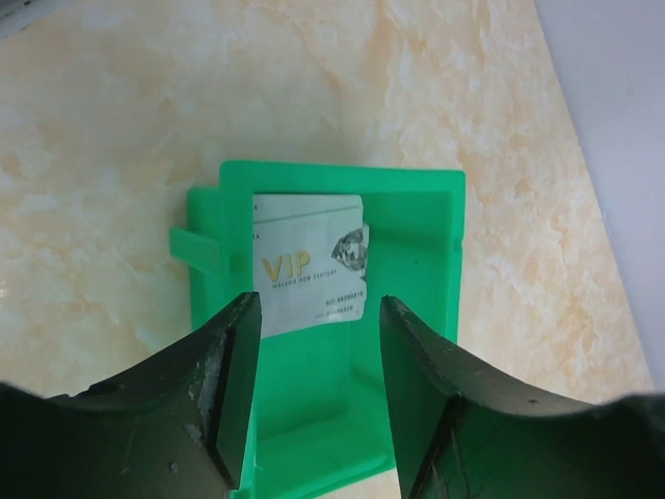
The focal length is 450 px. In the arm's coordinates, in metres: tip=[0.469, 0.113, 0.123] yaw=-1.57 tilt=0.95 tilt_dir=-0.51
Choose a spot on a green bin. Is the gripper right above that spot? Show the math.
Green bin: at (320, 442)
Spot straight below the gripper: (208, 273)
Error right in the picture: about 0.059 m
Error up in the picture: about -0.100 m
Picture right, in the arm's axes = (cos(yaw), sin(yaw)) = (cos(-1.57), sin(-1.57)) = (0.001, -1.000)
Picture up, in the arm's axes = (-sin(yaw), cos(yaw)) = (1.000, 0.001)
Move = error right * picture right + error up * picture up = 0.059 * (0.001, -1.000) + (-0.100) * (1.000, 0.001) = (-0.100, -0.059) m
Goal = tip + move = (0.469, 0.113) + (-0.100, -0.059) = (0.369, 0.054) m
Distance to move = sqrt((-0.100)^2 + (-0.059)^2) = 0.116 m
Lined up (within 0.02 m)? 0.116 >= 0.02, so no
